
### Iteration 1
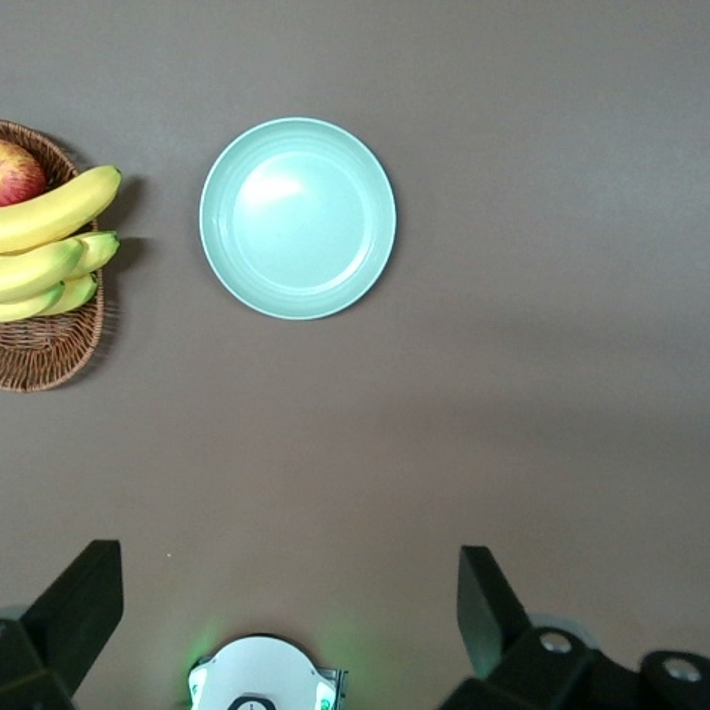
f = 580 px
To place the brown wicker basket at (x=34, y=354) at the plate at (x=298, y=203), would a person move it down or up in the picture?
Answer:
Up.
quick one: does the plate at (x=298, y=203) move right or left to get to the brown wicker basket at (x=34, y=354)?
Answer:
Left.

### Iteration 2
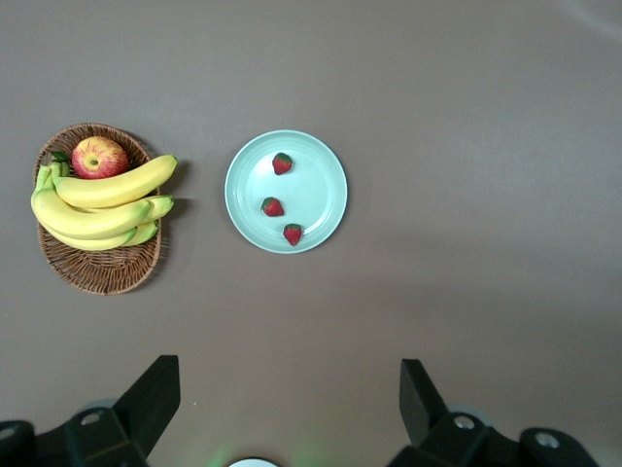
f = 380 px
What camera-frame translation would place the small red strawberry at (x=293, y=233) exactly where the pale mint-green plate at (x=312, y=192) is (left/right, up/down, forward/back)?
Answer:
Right by 3.2cm / up by 6.8cm / forward by 1.1cm.
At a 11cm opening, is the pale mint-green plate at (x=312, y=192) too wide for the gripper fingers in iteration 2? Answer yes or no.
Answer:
Yes.
